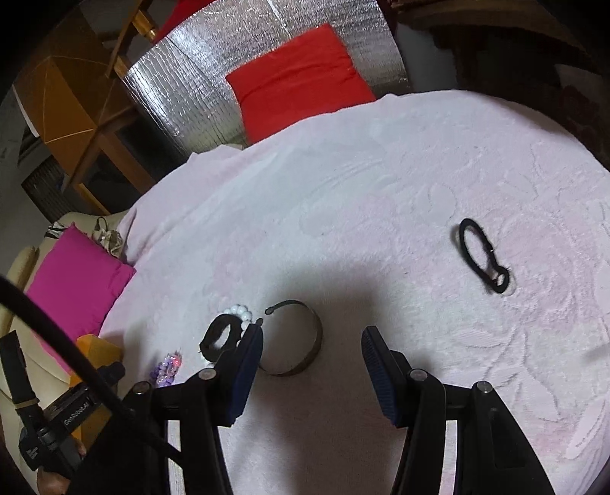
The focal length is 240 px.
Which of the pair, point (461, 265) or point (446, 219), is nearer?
point (461, 265)

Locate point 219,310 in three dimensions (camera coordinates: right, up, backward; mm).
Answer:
(-94, -44, -232)

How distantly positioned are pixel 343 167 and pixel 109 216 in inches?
39.04

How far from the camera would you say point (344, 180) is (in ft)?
0.867

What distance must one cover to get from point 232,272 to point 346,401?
0.185 metres

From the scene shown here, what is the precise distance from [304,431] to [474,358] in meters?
0.118

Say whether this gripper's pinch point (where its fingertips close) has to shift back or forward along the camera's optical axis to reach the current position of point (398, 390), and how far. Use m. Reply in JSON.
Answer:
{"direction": "back", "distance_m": 0.062}

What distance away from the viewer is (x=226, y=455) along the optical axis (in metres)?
0.133

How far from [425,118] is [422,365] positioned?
1.219 feet

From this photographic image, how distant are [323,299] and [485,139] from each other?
0.300 metres

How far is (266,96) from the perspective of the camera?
1.853 ft

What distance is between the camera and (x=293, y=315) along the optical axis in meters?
0.186

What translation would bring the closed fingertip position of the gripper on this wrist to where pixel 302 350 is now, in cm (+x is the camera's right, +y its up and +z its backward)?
(-0.5, -2.4, -3.5)

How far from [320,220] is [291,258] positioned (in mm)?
52

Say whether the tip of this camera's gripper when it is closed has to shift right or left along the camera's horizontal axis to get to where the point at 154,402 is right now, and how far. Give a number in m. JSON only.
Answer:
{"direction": "left", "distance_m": 0.054}

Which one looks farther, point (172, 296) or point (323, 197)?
point (172, 296)

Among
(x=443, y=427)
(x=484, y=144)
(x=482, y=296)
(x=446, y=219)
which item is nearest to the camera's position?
(x=443, y=427)

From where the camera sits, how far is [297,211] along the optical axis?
0.265 metres

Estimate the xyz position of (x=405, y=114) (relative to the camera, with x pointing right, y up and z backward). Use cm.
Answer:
(17.4, 27.5, -32.9)

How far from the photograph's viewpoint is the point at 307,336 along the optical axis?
169 millimetres

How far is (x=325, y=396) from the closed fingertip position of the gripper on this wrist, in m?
0.049

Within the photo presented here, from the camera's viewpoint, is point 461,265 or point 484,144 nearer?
point 461,265

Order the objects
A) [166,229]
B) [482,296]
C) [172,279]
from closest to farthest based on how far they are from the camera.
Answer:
[482,296], [172,279], [166,229]

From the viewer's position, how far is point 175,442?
16.0 cm

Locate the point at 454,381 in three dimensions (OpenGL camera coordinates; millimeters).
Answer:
(87, -68, -108)

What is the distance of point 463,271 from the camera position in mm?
144

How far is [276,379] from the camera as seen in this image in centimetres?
15.9
